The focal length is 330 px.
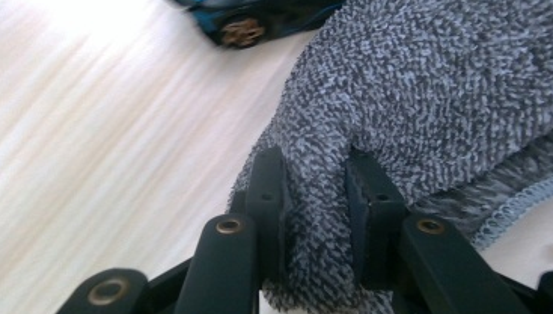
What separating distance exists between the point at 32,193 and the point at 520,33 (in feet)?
0.61

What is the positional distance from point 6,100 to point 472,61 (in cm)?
19.8

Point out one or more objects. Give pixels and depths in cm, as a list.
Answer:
- grey cloth (443,85): 8.8 cm
- blue toy car (255,3): 13.0 cm

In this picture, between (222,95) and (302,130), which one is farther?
(222,95)

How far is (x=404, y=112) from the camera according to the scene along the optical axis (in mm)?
89

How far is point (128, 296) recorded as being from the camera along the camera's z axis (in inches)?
2.12

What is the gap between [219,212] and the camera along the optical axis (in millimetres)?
132

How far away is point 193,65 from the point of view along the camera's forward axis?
15.2cm

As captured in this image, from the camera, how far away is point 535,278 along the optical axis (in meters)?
0.11

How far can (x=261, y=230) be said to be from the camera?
0.07 metres

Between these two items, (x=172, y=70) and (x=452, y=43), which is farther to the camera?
(x=172, y=70)

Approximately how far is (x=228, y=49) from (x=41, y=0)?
0.363ft

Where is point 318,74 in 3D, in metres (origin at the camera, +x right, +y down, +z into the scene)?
(0.012, -0.024, 0.096)

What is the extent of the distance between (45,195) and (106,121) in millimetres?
41

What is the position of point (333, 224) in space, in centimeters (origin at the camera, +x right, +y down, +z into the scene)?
(1.4, 1.6, 8.0)

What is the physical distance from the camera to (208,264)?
2.34 inches

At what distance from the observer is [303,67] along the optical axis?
10.1 cm

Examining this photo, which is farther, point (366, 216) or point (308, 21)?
point (308, 21)
